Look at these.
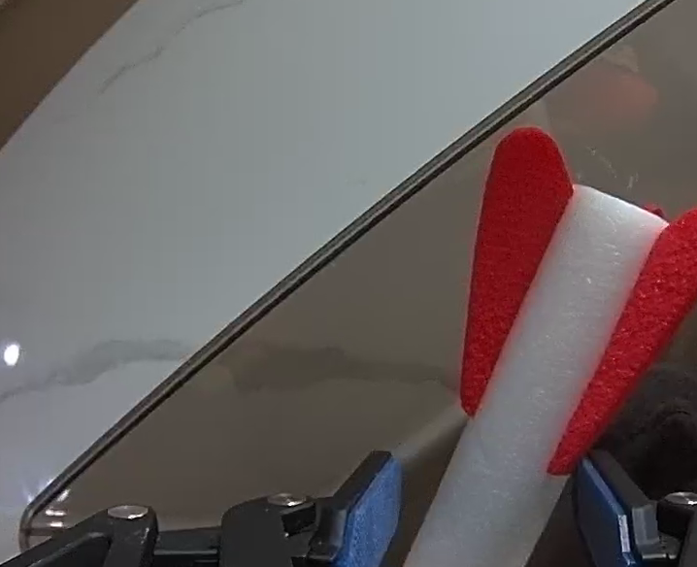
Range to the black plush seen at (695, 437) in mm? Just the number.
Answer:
188
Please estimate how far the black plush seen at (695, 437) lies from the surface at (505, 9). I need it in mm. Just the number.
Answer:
237
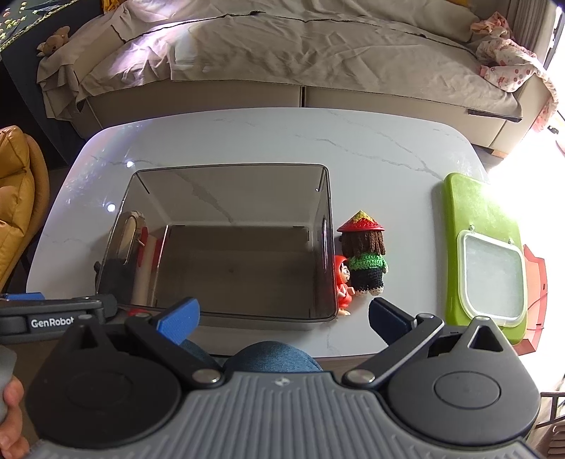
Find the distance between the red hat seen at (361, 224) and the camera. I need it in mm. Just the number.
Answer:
402
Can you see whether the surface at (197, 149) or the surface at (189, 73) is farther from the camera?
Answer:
surface at (189, 73)
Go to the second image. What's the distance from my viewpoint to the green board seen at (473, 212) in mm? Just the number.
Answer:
456
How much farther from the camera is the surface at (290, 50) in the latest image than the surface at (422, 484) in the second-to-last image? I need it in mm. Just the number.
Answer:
522
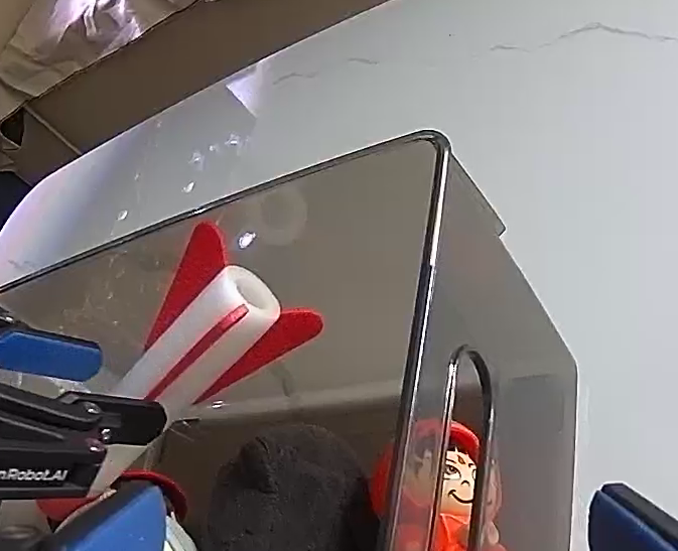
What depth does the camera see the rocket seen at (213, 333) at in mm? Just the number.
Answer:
275
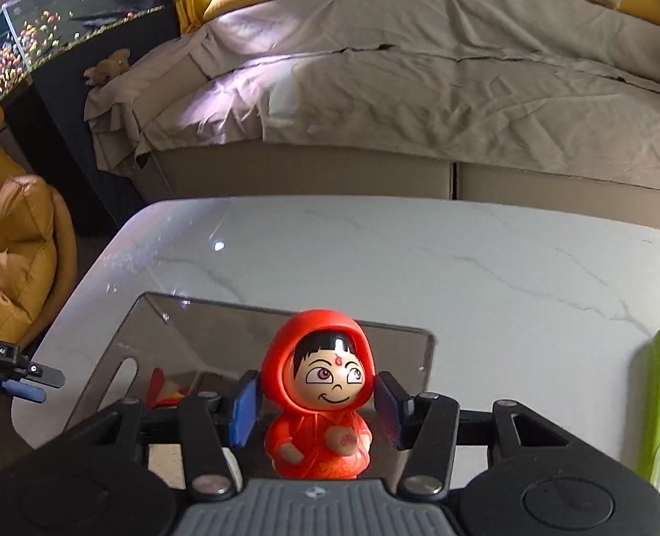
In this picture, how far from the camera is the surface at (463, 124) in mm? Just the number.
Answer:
827
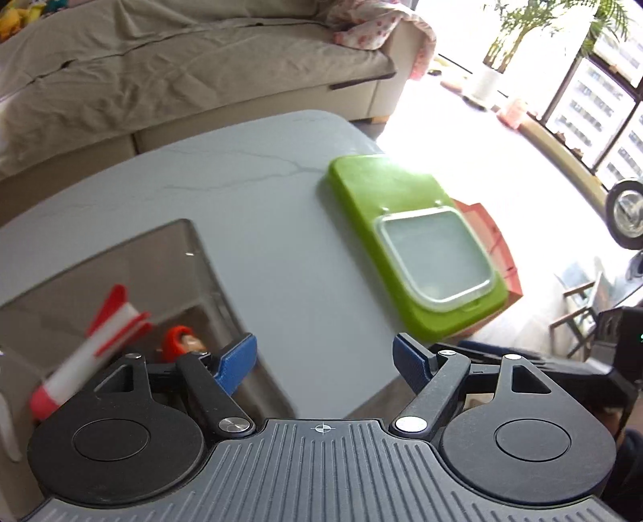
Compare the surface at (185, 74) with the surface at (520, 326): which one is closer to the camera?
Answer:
surface at (185, 74)
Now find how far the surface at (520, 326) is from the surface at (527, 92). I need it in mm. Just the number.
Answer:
2362
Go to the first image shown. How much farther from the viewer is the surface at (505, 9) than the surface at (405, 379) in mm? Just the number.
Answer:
83
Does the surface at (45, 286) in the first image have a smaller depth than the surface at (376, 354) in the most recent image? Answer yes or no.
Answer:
No.
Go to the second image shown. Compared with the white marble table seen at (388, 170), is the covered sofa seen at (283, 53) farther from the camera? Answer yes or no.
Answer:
Yes.
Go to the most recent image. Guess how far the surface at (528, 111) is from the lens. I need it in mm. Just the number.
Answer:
2064
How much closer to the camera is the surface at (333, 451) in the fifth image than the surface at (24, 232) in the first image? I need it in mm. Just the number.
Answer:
414
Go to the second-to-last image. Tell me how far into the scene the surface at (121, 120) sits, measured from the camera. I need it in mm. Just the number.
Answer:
1083
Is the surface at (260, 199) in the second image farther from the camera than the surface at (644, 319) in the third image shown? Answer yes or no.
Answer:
Yes.
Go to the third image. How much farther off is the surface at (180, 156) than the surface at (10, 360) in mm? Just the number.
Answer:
390
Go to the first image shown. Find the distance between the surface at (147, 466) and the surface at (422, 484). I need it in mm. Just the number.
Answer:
128
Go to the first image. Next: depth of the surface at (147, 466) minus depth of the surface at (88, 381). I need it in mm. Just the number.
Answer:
-194
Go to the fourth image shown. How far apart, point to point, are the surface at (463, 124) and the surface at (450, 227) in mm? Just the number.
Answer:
454
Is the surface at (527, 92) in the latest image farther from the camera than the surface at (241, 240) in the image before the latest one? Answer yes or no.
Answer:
Yes.
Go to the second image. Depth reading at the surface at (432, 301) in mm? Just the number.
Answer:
400
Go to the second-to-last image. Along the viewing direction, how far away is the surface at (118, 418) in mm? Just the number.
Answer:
74
